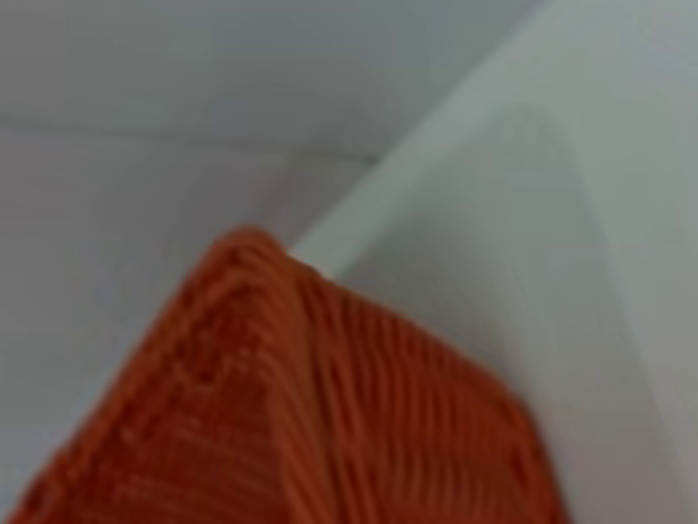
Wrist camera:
Check whether the distance from the camera to the surface at 83,518 exceeds 30 cm.
Yes
Check whether the distance from the camera to the surface at 349,321 exceeds 20 cm.
Yes
Check whether the distance from the camera to the surface at 51,120 exceeds 20 cm.
Yes
Check whether the distance from the camera to the surface at 447,213 exceeds 73 cm.
No
Check whether the distance from the camera to the surface at 511,385 exceeds 20 cm.
Yes
Check whether the distance from the camera to the surface at 282,399 exceeds 10 cm.
Yes
